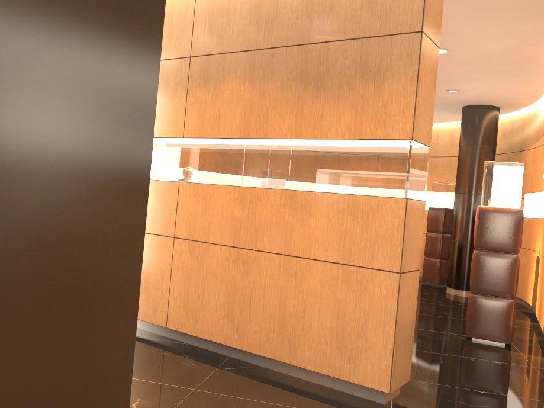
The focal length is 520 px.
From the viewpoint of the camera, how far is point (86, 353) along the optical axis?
730mm

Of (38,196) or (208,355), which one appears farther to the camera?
(208,355)

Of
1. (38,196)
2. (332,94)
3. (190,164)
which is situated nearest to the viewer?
(38,196)

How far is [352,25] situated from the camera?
12.8 feet

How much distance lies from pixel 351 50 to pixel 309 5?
0.55 metres

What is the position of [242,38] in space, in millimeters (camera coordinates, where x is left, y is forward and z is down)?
(253, 4473, -1418)

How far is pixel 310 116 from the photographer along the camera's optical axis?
407 centimetres

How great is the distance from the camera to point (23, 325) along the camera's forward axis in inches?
25.5

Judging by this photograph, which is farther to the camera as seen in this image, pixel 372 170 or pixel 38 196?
pixel 372 170

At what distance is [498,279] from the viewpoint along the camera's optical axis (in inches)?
227

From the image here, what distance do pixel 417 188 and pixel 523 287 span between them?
19.6 feet

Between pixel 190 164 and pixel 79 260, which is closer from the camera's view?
pixel 79 260

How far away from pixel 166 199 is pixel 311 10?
2112 millimetres

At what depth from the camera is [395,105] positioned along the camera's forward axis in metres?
3.69

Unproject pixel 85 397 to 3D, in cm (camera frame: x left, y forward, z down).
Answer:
(26, 73, 27)

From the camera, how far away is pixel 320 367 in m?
3.93

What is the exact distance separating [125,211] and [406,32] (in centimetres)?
335

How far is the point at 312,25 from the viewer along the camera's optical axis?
4094mm

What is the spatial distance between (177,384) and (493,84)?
628 centimetres

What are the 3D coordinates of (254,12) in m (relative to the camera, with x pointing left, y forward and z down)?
(0.15, 4.41, -1.62)

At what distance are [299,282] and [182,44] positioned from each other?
97.6 inches

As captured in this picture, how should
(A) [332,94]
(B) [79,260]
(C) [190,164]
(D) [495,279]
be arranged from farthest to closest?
(D) [495,279], (C) [190,164], (A) [332,94], (B) [79,260]

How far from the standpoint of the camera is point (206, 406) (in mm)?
3370
